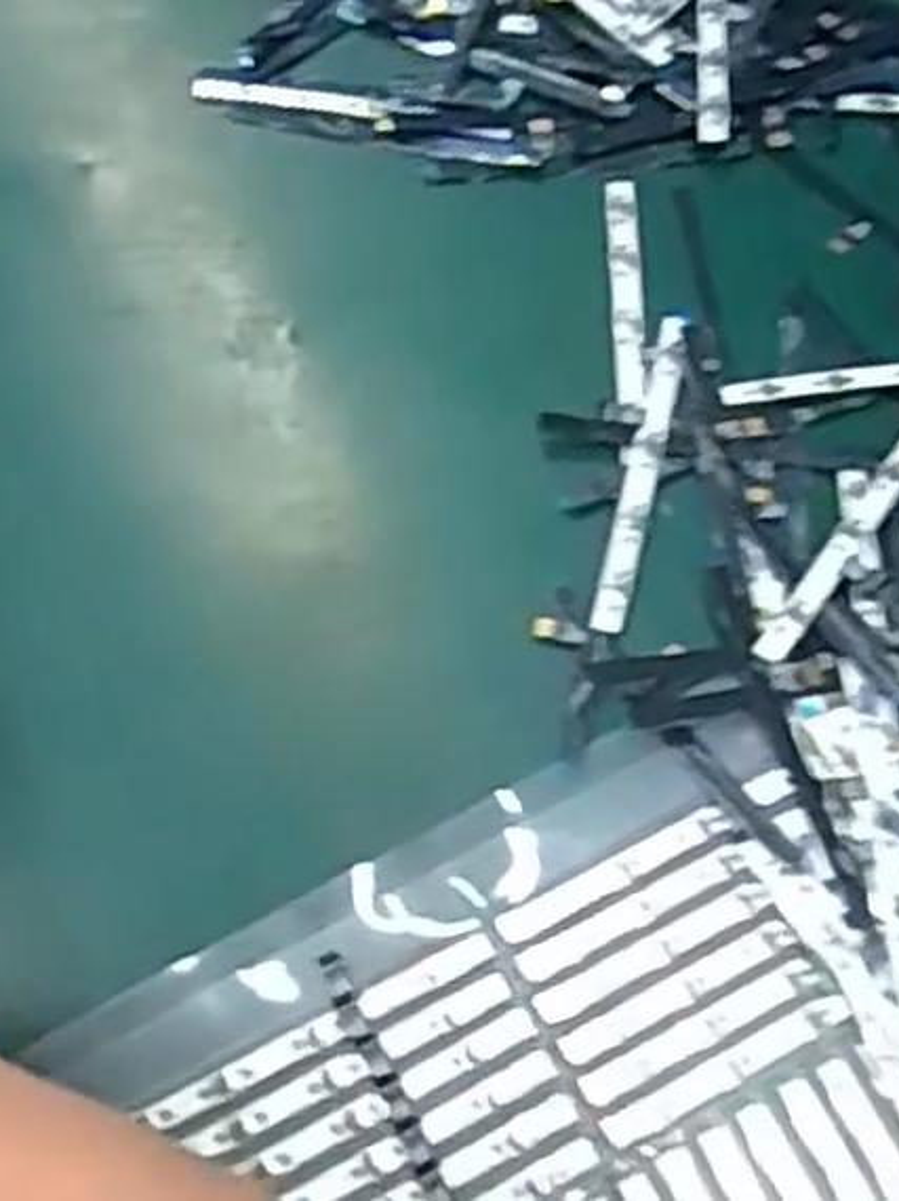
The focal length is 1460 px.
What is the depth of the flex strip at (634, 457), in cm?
24.3
